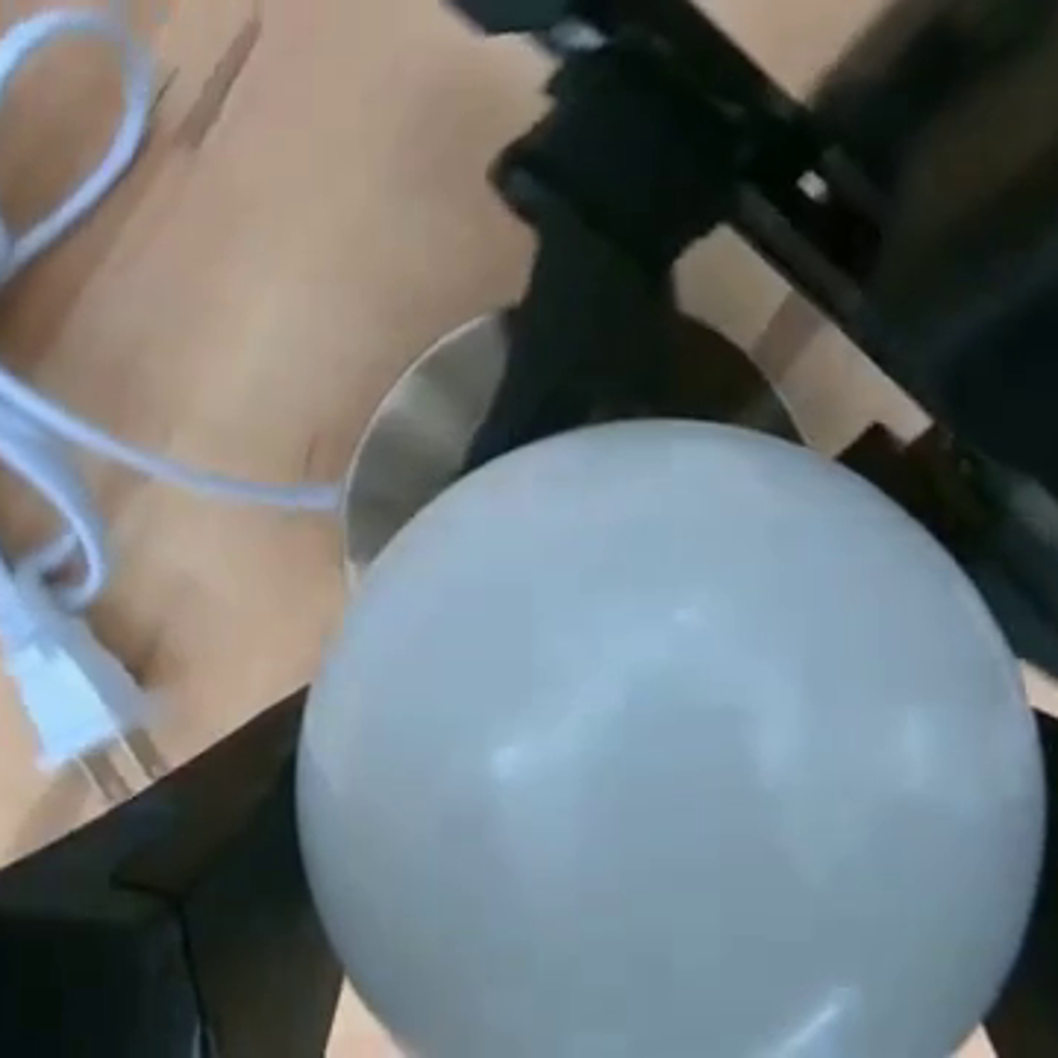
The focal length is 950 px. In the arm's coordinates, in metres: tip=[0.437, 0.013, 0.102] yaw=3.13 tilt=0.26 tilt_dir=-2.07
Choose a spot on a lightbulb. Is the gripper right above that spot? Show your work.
Lightbulb: pixel (671, 753)
Spot straight below the gripper: (631, 697)
Error right in the image ≈ -0.006 m, after correcting for the viewing angle (in raw pixels, the point is right of the landing spot)
Error up in the image ≈ 0.009 m, after correcting for the viewing angle (in raw pixels, the point is below the landing spot)
Image right, in the arm's axes = (cos(yaw), sin(yaw)) = (cos(3.13), sin(3.13)) = (-1.000, 0.012)
Image up, in the arm's axes = (-sin(yaw), cos(yaw)) = (-0.012, -1.000)
Move = error right × image right + error up × image up = -0.006 × (-1.000, 0.012) + 0.009 × (-0.012, -1.000) = (0.006, -0.009) m
Goal = tip + move = (0.437, 0.013) + (0.006, -0.009) = (0.443, 0.004) m
Length of the move = √(0.006² + (-0.009)²) = 0.011 m
Lined up (within 0.02 m)? 0.011 < 0.02, so yes
